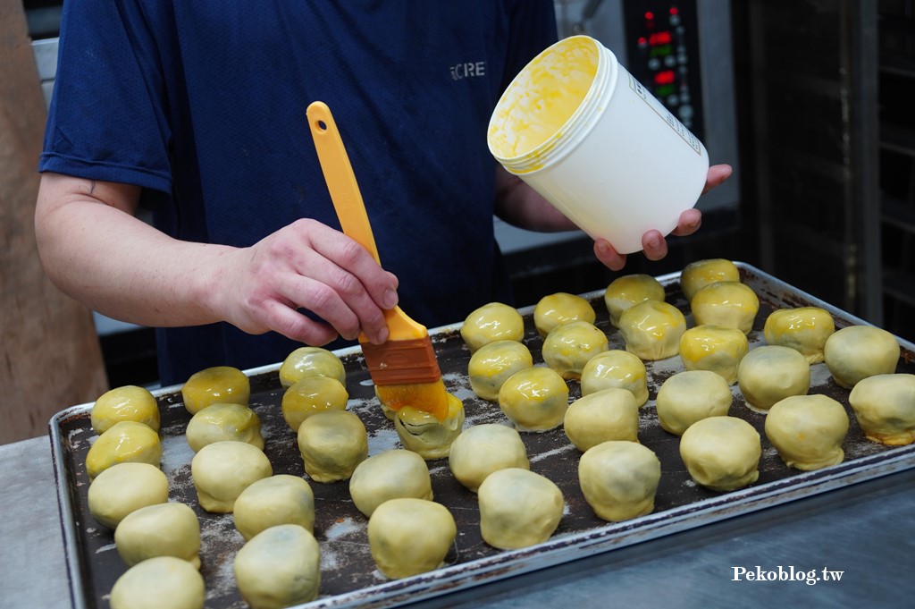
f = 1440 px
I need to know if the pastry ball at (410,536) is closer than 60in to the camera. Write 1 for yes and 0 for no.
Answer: 1
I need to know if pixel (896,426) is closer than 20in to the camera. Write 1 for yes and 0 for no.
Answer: 0
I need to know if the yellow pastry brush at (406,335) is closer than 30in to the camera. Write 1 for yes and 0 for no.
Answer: 0
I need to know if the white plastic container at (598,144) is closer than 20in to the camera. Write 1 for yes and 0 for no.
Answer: 0
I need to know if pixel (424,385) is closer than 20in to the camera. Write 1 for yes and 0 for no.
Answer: 0
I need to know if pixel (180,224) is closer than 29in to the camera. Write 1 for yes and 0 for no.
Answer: 0
